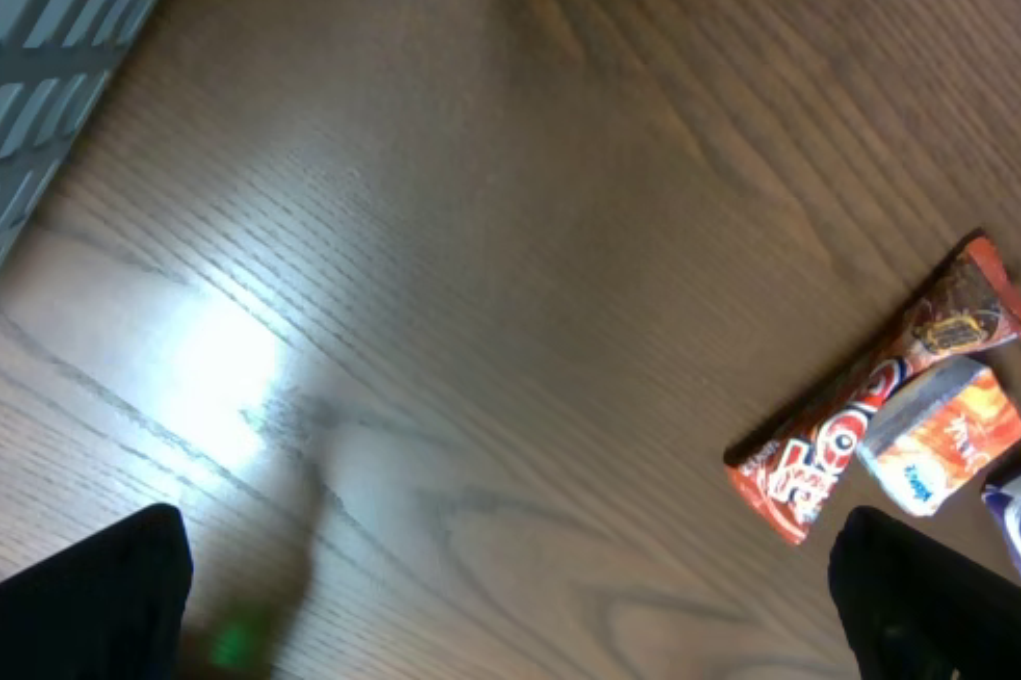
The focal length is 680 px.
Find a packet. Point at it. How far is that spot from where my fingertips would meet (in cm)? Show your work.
Where the fingertips would meet: at (500, 546), depth ≈ 9.5 cm
Packet: at (972, 315), depth ≈ 32.1 cm
Ahead = object depth − fingertip depth = 32.1 − 9.5 = 22.6 cm
Right of the fingertips ≈ 22.4 cm
Down from the fingertips ≈ -3.0 cm
Total distance = √(ahead² + right² + down²) = √(22.6² + 22.4² + (-3.0)²) = 32.0 cm
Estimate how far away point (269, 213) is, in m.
0.293
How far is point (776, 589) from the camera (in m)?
0.396
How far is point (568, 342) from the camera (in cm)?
33.1
